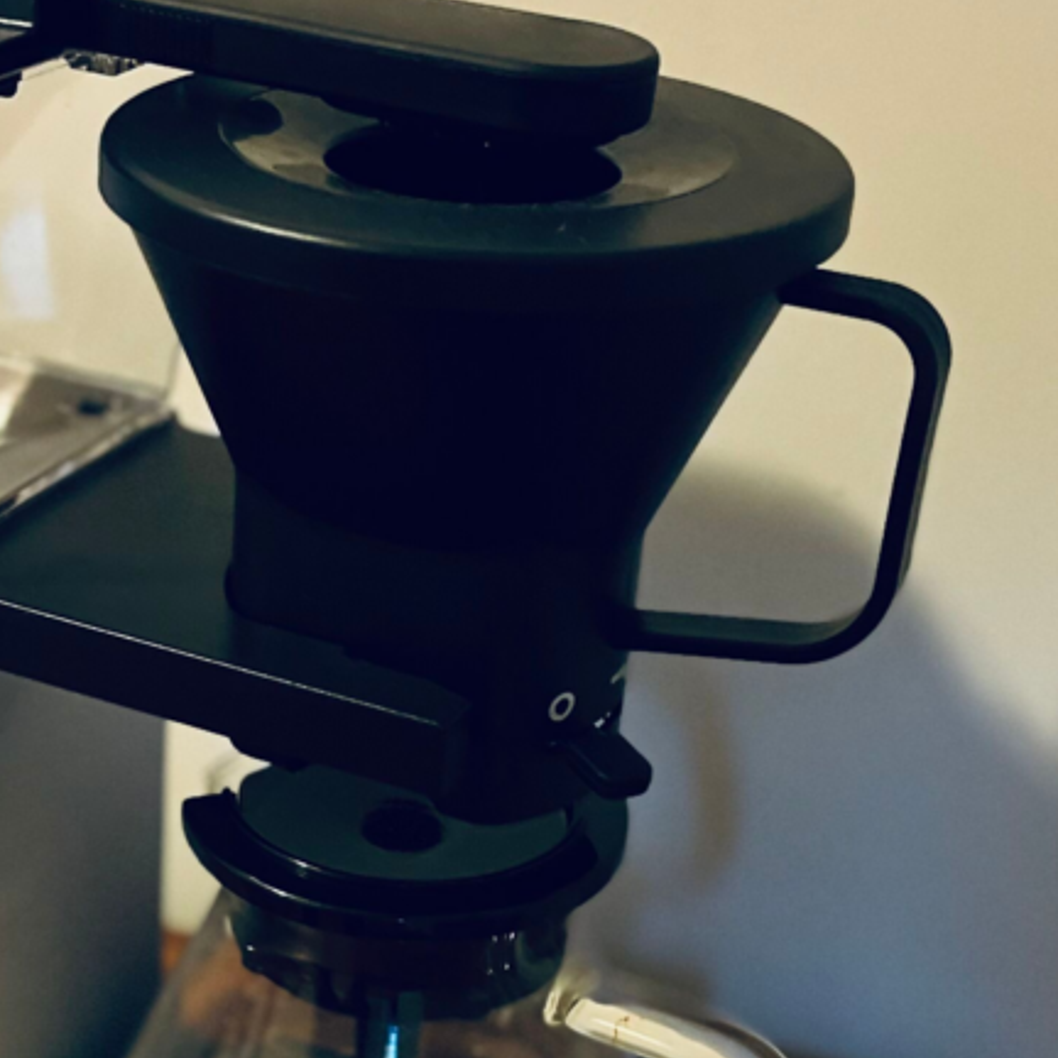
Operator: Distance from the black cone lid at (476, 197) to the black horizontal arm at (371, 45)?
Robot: The direct distance between the black horizontal arm at (371, 45) and the black cone lid at (476, 197) works out to 0.035 m.
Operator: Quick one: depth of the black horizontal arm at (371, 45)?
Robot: The distance from the camera to the black horizontal arm at (371, 45) is 0.565 m.
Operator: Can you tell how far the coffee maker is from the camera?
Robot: The coffee maker sits 0.641 m from the camera.
